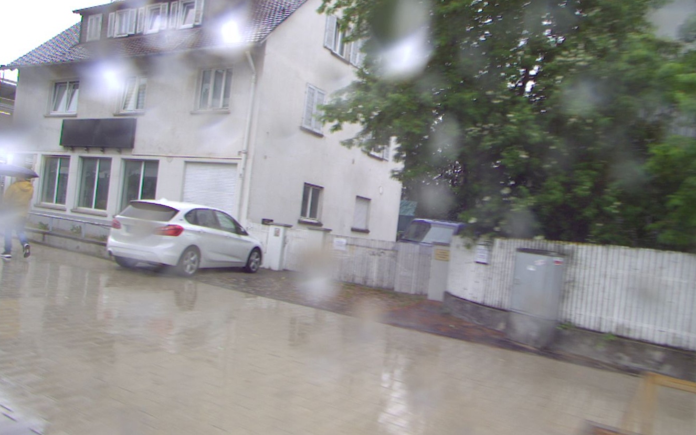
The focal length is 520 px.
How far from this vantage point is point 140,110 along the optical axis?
1960 cm

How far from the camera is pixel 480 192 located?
30.9 ft

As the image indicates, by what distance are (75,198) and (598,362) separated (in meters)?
20.1

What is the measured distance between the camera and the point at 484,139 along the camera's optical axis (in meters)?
9.84

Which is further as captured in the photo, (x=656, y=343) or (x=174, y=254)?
(x=174, y=254)

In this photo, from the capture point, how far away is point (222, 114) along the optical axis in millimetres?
16795

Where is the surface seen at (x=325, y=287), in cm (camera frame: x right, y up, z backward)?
(-53, -162, -1236)

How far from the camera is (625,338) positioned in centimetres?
681

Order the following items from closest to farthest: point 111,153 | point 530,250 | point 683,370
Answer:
point 683,370 → point 530,250 → point 111,153

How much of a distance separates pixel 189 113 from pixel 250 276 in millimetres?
7057

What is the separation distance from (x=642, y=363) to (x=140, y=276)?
929 cm

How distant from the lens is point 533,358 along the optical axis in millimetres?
7114

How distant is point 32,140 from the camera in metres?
23.1

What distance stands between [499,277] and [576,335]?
73.2 inches

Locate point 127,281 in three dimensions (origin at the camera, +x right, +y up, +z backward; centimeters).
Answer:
(-416, -119, -1012)

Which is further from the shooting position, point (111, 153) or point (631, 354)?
point (111, 153)

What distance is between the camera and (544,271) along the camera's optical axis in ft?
24.6

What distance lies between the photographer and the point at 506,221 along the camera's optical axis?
350 inches

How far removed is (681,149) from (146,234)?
964cm

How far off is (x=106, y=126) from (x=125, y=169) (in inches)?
68.0

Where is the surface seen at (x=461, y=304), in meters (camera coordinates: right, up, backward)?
(2.18, -1.60, -9.78)

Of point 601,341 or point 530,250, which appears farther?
point 530,250

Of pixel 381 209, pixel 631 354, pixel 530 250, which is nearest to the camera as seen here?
pixel 631 354
